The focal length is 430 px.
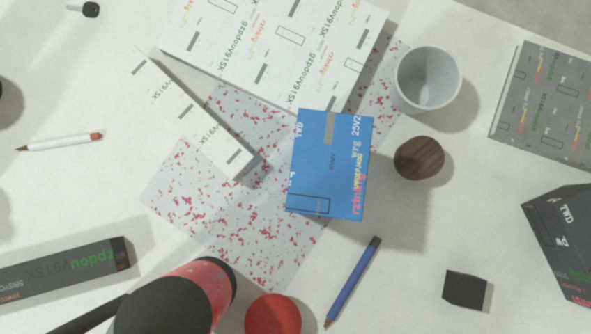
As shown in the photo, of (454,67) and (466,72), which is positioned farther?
(466,72)

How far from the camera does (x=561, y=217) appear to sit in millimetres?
469

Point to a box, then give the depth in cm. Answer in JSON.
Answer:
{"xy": [329, 164], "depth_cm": 37.9}

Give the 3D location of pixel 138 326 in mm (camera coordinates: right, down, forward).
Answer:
(-113, 115, 306)

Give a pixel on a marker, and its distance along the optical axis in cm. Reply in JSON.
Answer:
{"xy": [352, 280], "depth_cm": 52.8}

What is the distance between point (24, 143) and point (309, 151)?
412 mm

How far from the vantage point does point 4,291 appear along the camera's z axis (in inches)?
19.86

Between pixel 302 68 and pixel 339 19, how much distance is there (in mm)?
78

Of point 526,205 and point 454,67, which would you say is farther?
point 526,205

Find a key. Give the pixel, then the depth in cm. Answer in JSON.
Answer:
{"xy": [86, 9], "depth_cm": 57.2}

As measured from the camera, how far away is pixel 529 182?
1.797ft

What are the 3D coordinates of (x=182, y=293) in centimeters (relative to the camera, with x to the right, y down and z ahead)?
(-9.4, 10.6, 35.4)

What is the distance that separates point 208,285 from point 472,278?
306 millimetres

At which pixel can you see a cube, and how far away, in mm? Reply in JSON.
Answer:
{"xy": [464, 290], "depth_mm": 501}

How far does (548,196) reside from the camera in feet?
1.71

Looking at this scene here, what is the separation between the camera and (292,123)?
1.830 ft

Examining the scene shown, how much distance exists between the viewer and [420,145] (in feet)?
1.68

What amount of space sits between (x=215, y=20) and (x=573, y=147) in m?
0.48

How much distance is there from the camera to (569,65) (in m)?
0.54

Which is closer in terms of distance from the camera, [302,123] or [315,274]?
[302,123]

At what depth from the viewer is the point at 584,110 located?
0.53 meters
